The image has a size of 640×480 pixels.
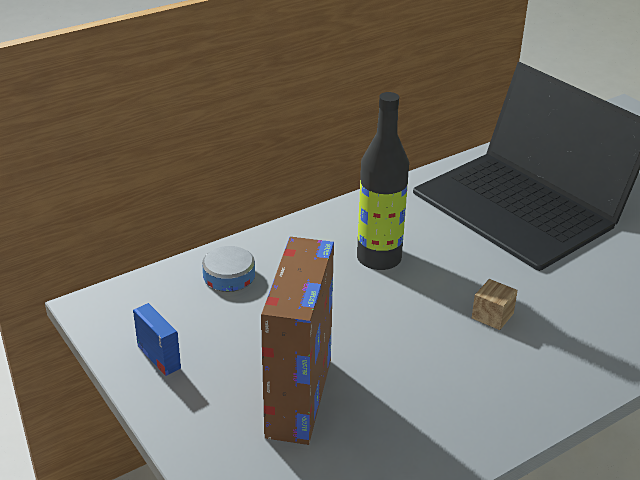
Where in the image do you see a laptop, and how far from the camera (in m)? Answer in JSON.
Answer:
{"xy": [545, 171], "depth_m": 1.789}

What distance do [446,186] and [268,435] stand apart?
68.5cm

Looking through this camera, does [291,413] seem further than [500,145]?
No

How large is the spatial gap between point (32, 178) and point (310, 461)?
837mm

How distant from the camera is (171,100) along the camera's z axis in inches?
73.46

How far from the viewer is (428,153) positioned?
7.777 feet

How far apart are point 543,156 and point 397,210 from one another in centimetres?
40.2

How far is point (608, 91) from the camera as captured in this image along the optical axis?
400.7cm

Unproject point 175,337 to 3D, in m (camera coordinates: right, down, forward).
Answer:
(-0.204, 0.138, 1.360)

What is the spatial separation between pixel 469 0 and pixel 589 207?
26.86 inches

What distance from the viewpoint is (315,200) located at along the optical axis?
2229mm

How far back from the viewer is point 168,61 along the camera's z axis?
181.8cm

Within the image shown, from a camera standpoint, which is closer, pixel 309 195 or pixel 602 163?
pixel 602 163

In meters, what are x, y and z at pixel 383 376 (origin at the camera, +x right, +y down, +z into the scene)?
(0.092, 0.197, 1.392)

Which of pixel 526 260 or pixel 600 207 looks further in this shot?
pixel 600 207

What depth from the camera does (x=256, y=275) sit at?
1580 millimetres

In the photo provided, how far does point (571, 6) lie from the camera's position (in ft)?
15.559

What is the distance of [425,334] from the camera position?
1.468m
